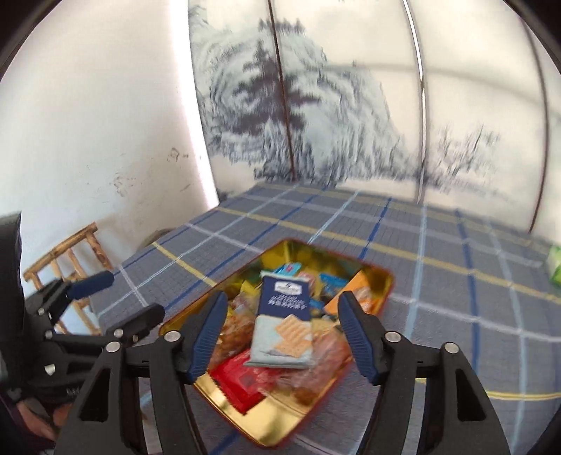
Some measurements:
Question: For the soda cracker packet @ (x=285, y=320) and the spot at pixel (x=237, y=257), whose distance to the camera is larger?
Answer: the spot at pixel (x=237, y=257)

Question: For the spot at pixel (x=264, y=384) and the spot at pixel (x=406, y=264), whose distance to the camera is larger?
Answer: the spot at pixel (x=406, y=264)

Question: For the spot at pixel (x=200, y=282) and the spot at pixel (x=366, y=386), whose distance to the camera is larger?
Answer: the spot at pixel (x=200, y=282)

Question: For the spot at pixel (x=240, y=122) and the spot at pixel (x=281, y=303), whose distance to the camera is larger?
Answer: the spot at pixel (x=240, y=122)

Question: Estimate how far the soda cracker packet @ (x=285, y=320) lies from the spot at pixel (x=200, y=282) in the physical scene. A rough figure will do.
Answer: roughly 0.20 m

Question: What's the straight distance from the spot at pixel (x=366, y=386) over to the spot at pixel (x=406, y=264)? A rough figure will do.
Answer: roughly 0.22 m

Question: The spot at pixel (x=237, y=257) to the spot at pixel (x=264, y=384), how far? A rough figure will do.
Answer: roughly 0.26 m

